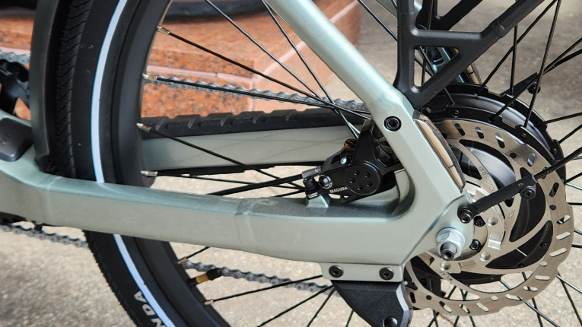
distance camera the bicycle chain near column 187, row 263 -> 43.9 inches
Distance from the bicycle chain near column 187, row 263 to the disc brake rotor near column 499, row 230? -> 12.3 inches
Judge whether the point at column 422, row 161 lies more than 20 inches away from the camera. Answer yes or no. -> yes
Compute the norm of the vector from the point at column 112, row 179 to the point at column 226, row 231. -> 4.8 inches
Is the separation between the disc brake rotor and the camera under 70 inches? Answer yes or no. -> yes
